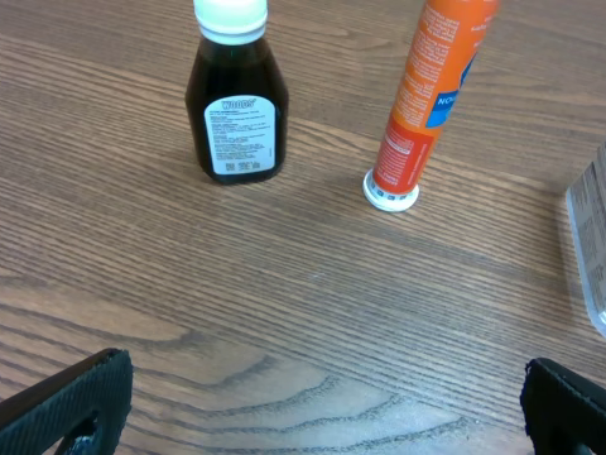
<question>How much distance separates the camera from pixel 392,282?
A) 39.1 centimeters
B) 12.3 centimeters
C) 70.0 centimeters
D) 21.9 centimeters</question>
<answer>D)</answer>
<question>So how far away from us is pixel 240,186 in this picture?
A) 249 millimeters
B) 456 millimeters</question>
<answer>A)</answer>
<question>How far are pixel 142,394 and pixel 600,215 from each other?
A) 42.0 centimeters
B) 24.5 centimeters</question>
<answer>B)</answer>
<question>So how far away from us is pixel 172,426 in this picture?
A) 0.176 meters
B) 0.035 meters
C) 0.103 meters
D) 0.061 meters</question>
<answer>A)</answer>
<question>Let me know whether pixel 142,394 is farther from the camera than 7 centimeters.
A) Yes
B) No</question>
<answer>A)</answer>
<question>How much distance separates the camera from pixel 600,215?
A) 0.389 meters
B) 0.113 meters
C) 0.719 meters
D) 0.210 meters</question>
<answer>D)</answer>
